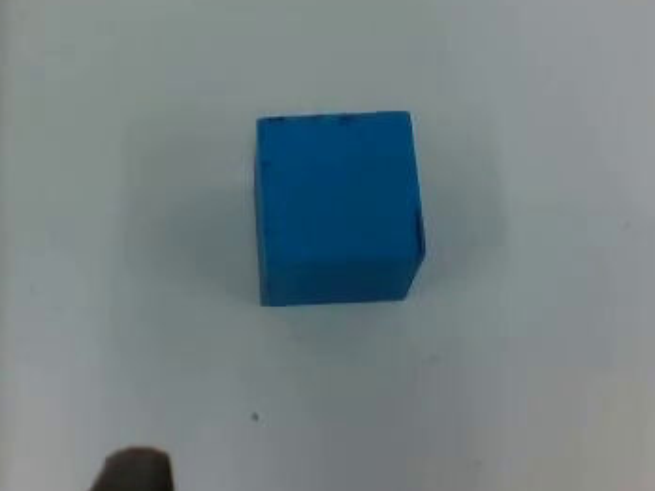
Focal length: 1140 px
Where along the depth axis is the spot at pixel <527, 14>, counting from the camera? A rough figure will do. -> 44 centimetres
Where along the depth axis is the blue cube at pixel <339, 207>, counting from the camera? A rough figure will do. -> 35 centimetres
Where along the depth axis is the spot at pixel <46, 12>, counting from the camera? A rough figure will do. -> 43 centimetres
